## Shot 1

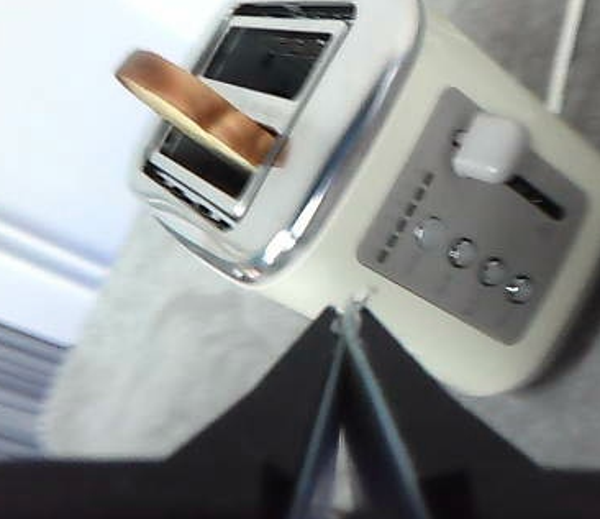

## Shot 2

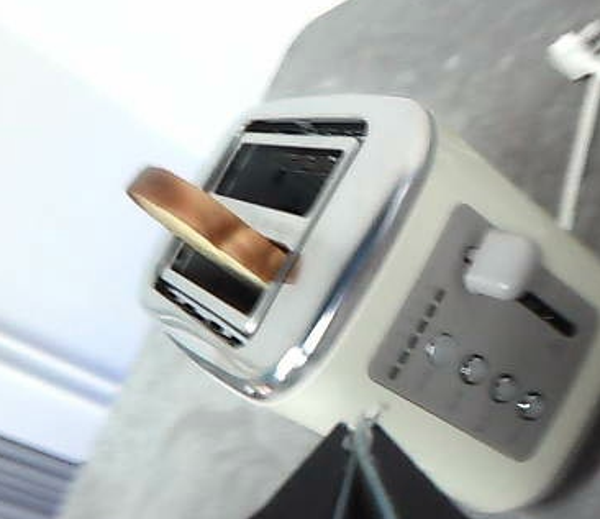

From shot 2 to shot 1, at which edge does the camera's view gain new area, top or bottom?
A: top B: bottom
B
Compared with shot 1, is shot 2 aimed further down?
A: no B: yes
A
